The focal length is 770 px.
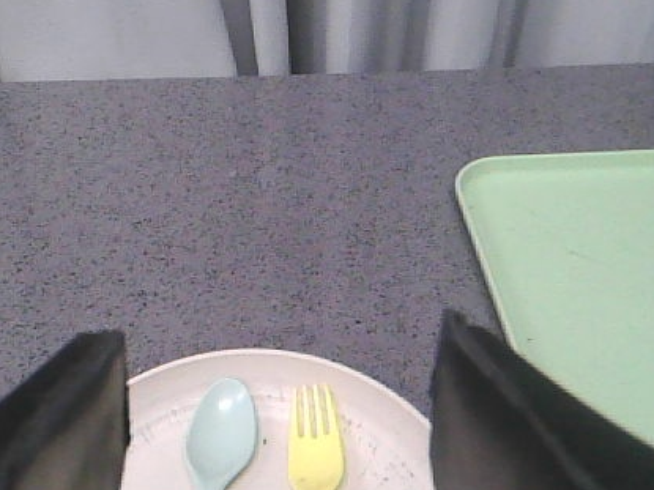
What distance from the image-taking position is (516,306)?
43.6cm

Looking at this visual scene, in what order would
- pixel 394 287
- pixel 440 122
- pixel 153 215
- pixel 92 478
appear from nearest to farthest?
1. pixel 92 478
2. pixel 394 287
3. pixel 153 215
4. pixel 440 122

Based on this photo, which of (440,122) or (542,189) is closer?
(542,189)

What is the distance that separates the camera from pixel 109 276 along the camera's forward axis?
0.453m

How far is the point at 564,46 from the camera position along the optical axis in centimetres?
64.6

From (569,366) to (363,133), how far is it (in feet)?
0.771

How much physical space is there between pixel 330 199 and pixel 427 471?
20.7cm

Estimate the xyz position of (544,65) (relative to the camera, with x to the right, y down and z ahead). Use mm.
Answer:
(184, -153, 664)

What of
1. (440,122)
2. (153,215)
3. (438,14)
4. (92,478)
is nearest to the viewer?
(92,478)

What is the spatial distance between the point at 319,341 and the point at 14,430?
1.122ft

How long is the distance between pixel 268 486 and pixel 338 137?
0.908ft

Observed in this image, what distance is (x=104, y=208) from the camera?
1.634 ft

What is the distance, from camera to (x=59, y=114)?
1.896ft

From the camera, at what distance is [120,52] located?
606mm

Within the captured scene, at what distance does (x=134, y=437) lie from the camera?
1.208ft

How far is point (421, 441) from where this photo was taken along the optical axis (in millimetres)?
356

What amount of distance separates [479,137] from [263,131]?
15.7 cm

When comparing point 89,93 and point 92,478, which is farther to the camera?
point 89,93

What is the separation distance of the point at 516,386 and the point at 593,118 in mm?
529

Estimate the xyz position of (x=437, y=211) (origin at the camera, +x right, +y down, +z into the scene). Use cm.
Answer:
(7.0, -2.1, 50.0)

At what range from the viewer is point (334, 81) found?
0.621m

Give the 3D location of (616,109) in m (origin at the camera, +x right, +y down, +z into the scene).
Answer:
(0.216, -0.102, 0.592)

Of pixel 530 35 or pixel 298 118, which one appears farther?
pixel 530 35
